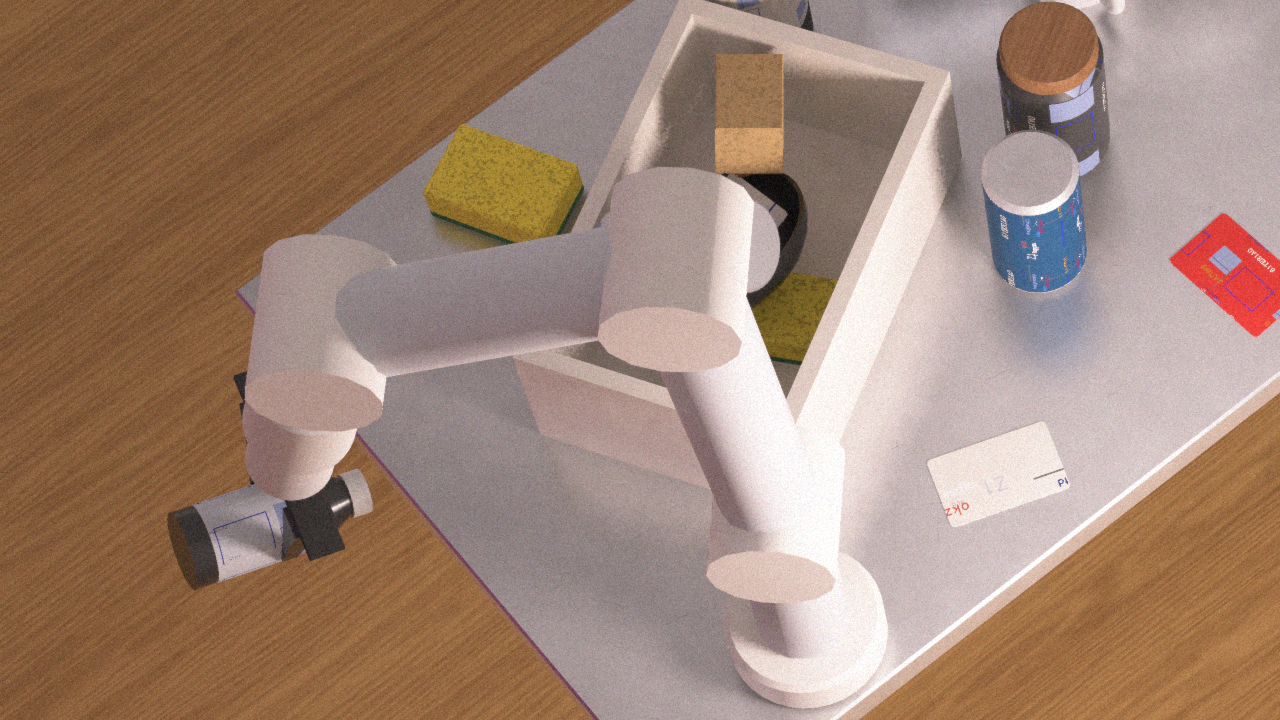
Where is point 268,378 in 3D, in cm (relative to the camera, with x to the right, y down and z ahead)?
(-21.5, 1.1, 251.3)

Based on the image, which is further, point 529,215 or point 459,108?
point 459,108

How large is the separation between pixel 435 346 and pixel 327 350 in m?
0.06

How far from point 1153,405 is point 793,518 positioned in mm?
379

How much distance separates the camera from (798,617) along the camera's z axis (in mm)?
2822

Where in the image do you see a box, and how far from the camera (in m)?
[749,113], 2.970 m

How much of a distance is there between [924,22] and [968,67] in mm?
50

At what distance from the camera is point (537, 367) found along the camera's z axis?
2.92 meters

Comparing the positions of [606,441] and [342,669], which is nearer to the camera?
[606,441]

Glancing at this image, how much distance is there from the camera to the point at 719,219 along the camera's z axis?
2440 mm

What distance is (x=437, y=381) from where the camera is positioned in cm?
305.6

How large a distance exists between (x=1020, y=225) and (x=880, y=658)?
307mm

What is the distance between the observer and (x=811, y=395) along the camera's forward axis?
288.4 centimetres

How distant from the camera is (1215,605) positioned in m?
3.71

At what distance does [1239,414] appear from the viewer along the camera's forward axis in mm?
2974

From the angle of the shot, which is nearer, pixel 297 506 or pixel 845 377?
pixel 297 506

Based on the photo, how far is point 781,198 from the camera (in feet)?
9.86

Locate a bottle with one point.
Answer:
[248,529]

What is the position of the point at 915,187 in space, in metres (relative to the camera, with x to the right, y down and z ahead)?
(0.189, -0.118, 2.980)
